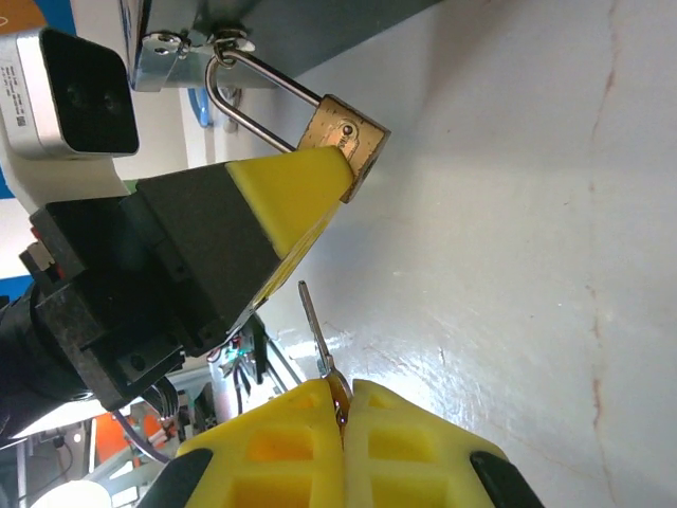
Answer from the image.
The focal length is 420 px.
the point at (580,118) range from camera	96 mm.
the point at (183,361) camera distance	157 mm.
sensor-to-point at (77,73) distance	151 mm.
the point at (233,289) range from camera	142 mm.
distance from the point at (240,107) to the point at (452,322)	274 mm.
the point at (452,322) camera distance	150 mm.
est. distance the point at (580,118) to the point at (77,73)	165 mm.
